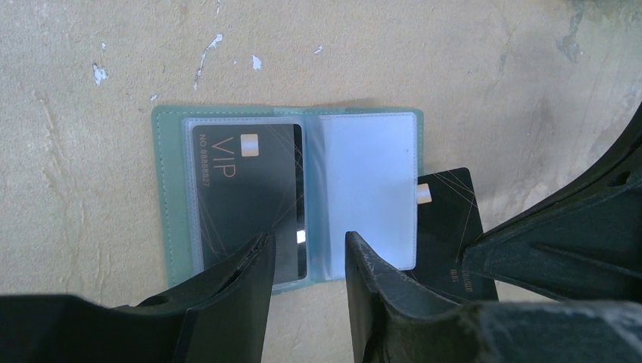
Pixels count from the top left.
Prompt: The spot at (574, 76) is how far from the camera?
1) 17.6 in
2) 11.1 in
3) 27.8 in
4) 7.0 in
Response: 2) 11.1 in

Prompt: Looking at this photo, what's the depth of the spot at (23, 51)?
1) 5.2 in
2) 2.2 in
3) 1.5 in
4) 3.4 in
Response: 1) 5.2 in

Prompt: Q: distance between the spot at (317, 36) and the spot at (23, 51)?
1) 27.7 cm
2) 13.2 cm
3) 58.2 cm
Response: 2) 13.2 cm

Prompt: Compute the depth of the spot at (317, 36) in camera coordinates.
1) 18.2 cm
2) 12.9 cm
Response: 1) 18.2 cm

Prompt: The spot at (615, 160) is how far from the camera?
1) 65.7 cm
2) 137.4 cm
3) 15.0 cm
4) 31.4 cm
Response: 3) 15.0 cm

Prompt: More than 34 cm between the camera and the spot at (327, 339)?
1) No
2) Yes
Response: 1) No

